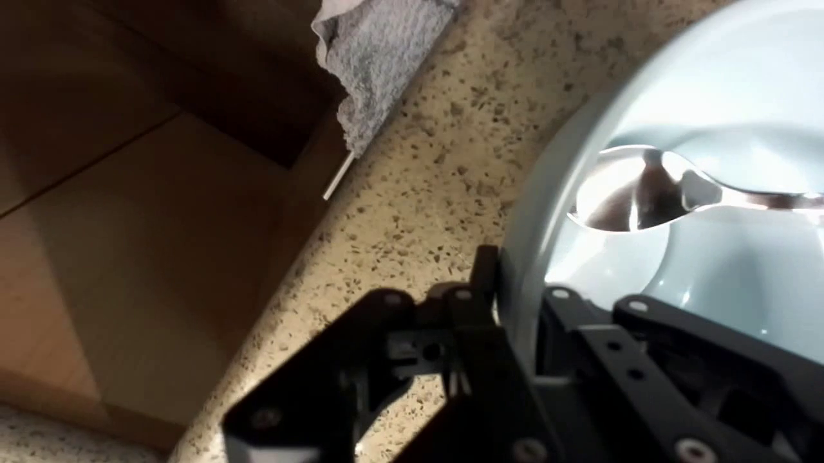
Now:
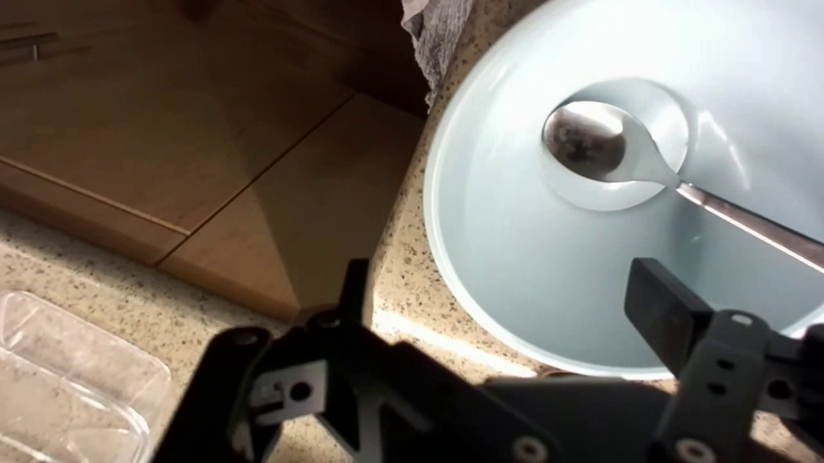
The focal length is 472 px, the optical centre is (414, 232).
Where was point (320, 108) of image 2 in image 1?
[135, 122]
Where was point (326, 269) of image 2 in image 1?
[142, 333]
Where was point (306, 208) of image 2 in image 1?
[113, 245]
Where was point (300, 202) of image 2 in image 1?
[104, 236]
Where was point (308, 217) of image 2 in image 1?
[115, 258]
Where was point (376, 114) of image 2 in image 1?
[208, 142]
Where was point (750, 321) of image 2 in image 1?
on the gripper
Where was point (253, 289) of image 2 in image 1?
[18, 367]
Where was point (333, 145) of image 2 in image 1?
[153, 168]
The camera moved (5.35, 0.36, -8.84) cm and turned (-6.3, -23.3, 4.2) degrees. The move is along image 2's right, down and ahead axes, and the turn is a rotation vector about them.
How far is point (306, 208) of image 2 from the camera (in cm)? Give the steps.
Match in image 1: (113, 245)
Lens distortion: small
Without the rotation = (113, 245) rotated by (6.3, 23.3, -4.2) degrees = (337, 207)
Parallax in x = 337 - 306 = 31 px
Pixels from centre = 337 - 414 = -77 px
Depth = (focal length * move right - pixels from centre * move ahead) / parallax = (472 * 5.35 - (-77) * (-8.84)) / 31 = (2525.2 - 680.68) / 31 = 1844.52 / 31 = 59.5 cm
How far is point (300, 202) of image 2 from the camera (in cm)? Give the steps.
Match in image 1: (104, 236)
Lens distortion: small
Without the rotation = (104, 236) rotated by (6.3, 23.3, -4.2) degrees = (330, 200)
Parallax in x = 330 - 300 = 30 px
Pixels from centre = 330 - 414 = -84 px
Depth = (focal length * move right - pixels from centre * move ahead) / parallax = (472 * 5.35 - (-84) * (-8.84)) / 30 = (2525.2 - 742.56) / 30 = 1782.64 / 30 = 59.4 cm
